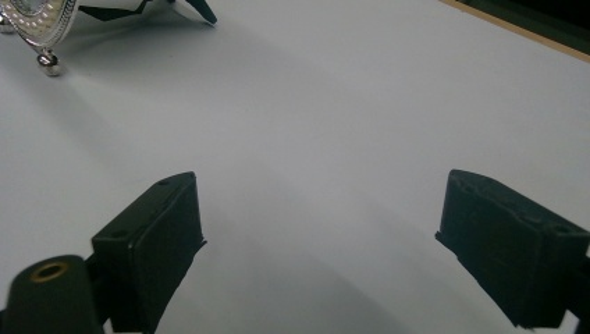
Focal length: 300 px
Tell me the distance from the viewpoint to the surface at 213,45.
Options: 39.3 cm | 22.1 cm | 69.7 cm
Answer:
22.1 cm
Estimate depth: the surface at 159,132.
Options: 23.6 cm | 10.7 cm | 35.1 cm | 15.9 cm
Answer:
15.9 cm
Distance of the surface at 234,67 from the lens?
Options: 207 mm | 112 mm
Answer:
207 mm
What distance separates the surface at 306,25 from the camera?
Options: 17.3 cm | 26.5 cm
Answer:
26.5 cm
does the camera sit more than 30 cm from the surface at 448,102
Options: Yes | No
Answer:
No
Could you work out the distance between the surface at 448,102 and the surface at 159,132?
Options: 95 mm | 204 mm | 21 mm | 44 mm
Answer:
204 mm
